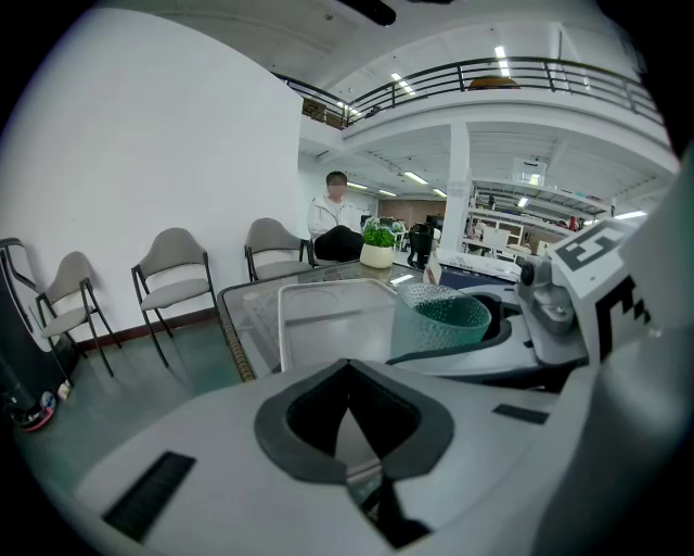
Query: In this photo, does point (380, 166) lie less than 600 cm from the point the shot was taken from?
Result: yes
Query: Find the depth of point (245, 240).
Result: 123 cm
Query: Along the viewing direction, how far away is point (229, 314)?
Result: 27 cm
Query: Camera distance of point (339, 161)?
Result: 410 cm
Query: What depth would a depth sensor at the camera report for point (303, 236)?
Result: 437 cm
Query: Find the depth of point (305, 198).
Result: 408 cm
